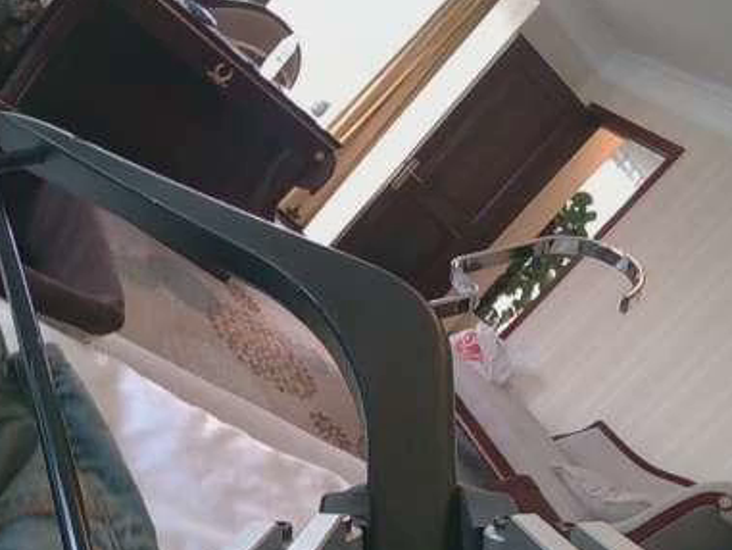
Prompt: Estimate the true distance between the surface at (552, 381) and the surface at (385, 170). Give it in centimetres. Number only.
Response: 174.4

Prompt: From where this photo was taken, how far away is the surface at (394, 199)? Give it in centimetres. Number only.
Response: 492.6

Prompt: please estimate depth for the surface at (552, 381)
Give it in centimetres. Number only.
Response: 417.7

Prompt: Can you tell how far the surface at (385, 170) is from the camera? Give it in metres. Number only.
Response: 4.936

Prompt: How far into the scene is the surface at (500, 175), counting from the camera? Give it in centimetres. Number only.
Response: 505.9

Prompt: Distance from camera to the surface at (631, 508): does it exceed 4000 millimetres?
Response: No.

